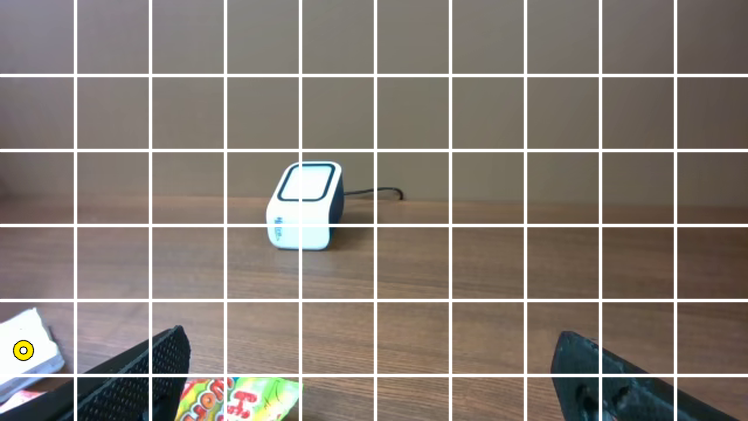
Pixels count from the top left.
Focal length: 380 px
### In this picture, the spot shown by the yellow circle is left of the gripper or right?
Relative to the end effector, the spot shown by the yellow circle falls on the left.

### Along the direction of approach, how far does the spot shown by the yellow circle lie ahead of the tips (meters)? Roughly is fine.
To be level with the spot shown by the yellow circle, the gripper must still advance 0.18 m.

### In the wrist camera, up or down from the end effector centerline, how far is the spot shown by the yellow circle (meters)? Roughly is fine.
The up/down move of the end effector in its own frame that lines it up with the spot shown by the yellow circle is 0.19 m down.

